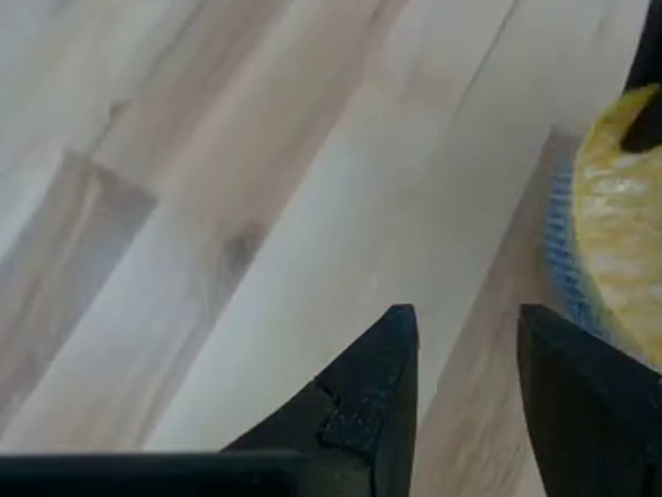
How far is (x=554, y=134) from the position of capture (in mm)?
274

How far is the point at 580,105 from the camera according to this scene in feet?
0.917

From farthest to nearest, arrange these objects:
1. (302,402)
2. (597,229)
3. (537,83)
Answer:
1. (537,83)
2. (597,229)
3. (302,402)

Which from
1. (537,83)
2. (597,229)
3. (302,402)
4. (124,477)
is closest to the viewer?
(124,477)

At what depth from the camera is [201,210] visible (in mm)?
252

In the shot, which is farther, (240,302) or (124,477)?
(240,302)

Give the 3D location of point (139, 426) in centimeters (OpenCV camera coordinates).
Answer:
(-6.8, 6.4, 23.3)

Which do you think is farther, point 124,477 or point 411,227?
point 411,227

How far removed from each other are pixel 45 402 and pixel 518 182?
0.678 ft

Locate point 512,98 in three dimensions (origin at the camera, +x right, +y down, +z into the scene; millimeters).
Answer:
(86, -71, 277)

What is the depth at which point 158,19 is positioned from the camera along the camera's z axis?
0.883 feet

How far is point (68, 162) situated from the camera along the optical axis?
0.252 m

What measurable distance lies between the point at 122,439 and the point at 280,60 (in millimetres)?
165

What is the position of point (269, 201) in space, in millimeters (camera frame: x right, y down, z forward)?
(-25, -19, 255)

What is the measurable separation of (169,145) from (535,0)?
19.0 cm

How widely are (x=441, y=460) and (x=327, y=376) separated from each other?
0.180 metres

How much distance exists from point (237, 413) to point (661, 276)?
0.172 m

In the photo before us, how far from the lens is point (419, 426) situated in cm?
24.0

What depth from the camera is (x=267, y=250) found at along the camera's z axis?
0.823ft

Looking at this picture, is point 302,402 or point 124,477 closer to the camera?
point 124,477

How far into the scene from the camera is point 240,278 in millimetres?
248

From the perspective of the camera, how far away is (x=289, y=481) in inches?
1.41

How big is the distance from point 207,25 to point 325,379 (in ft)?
0.758
